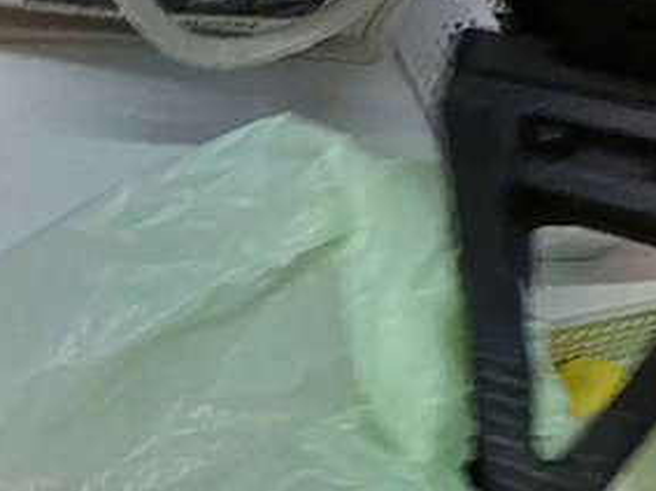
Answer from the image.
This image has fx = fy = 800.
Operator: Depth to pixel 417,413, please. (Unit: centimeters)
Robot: ~13.6 centimeters
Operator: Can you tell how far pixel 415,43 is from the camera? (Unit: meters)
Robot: ~0.542 meters
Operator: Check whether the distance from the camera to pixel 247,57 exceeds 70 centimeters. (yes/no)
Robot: no
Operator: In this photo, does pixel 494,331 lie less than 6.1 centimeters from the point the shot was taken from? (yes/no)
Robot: no
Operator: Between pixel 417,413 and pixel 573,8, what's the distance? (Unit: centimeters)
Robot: ~7.2 centimeters
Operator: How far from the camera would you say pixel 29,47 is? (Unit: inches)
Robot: ~15.7 inches
